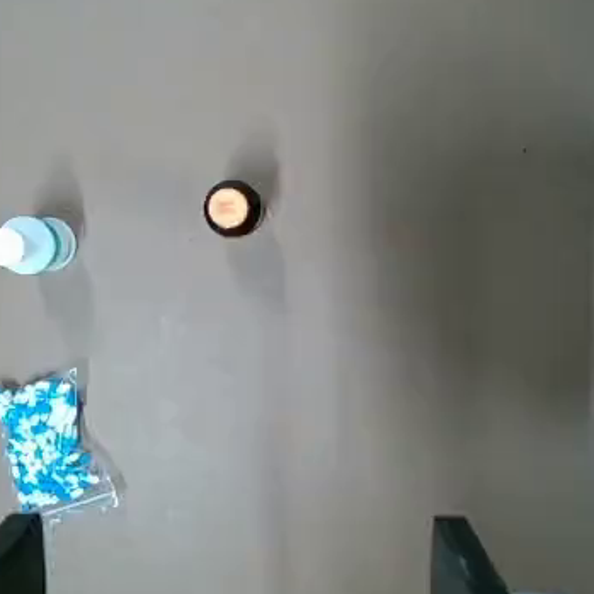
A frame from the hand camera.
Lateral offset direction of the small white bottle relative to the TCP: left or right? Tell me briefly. Left for the small white bottle.
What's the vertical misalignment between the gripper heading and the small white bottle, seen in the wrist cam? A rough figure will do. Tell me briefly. I'd say 6 cm up.
